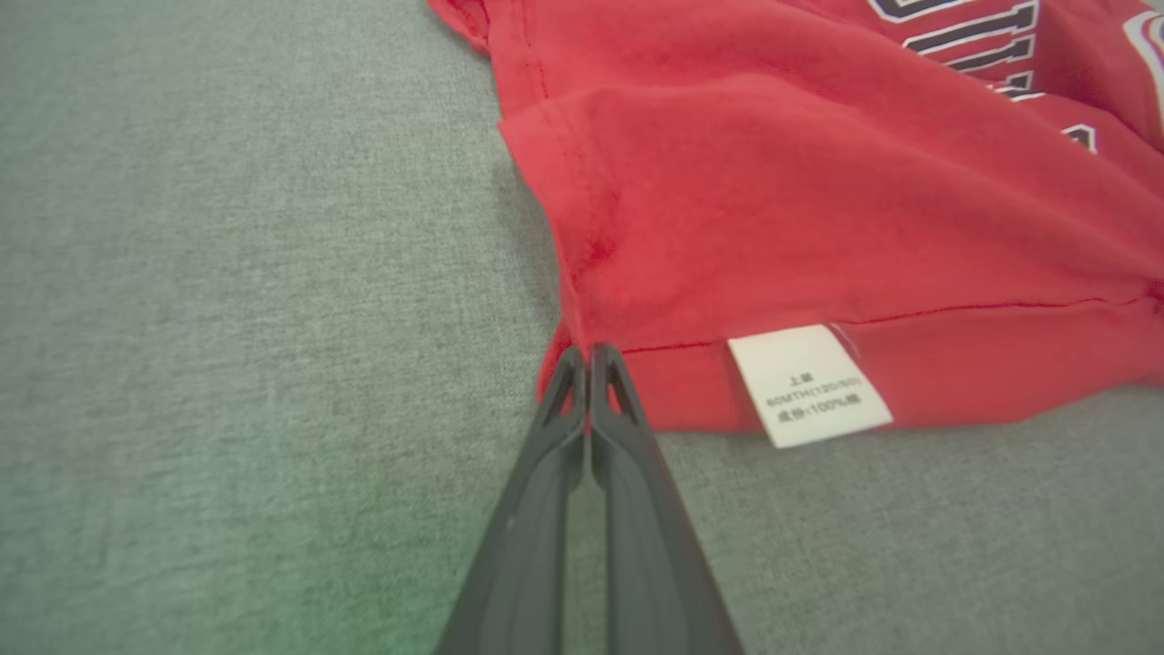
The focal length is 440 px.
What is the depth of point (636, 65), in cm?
16.5
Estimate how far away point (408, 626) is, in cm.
8.5
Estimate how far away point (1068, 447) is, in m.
0.131
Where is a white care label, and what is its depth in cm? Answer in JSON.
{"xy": [818, 401], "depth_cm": 10.6}
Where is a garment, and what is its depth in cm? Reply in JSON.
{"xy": [867, 166], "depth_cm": 13.0}
